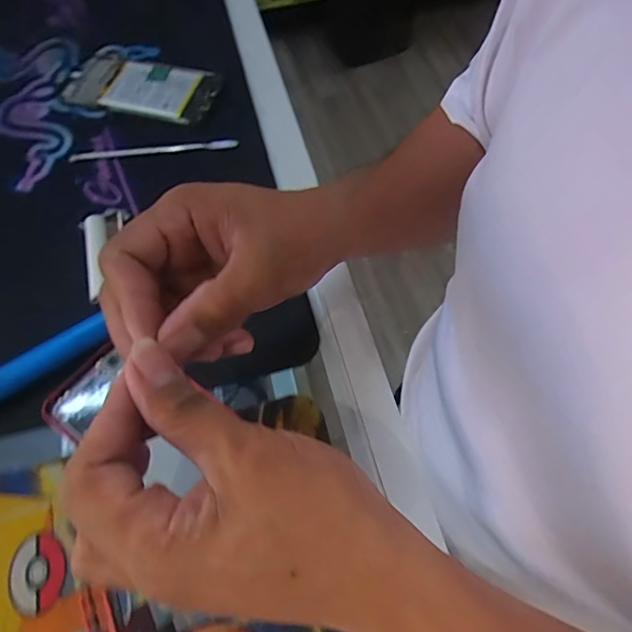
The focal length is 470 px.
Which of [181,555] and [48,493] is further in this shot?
[48,493]

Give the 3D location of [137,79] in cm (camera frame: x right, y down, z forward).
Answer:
(-17.1, -22.6, 44.9)

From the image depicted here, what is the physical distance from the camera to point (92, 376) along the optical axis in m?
0.318

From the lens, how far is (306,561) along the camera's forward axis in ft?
0.514

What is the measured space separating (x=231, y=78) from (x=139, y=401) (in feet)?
1.262

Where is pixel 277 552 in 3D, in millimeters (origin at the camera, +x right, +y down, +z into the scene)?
(-13, 78, 155)

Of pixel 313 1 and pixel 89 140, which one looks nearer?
pixel 89 140

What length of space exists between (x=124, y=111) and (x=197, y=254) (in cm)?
27.9

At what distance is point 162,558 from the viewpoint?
0.504 ft

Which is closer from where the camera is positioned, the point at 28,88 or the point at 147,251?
the point at 147,251

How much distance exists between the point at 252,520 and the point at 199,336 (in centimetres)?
8.0

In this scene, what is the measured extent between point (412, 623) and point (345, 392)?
167mm

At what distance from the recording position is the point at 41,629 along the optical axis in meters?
0.251

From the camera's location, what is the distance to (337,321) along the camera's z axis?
0.342 metres

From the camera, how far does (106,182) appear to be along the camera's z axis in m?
0.397

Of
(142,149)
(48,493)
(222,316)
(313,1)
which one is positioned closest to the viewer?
(222,316)

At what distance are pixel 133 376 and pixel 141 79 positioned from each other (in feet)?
1.242

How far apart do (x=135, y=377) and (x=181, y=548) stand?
0.064 meters

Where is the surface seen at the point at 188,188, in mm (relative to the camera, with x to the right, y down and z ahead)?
(-60, -60, 222)

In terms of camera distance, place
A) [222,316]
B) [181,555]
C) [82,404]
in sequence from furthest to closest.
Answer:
[82,404], [222,316], [181,555]

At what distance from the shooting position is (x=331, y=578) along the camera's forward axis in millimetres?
159

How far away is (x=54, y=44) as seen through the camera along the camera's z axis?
473 millimetres

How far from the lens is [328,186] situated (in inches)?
11.40
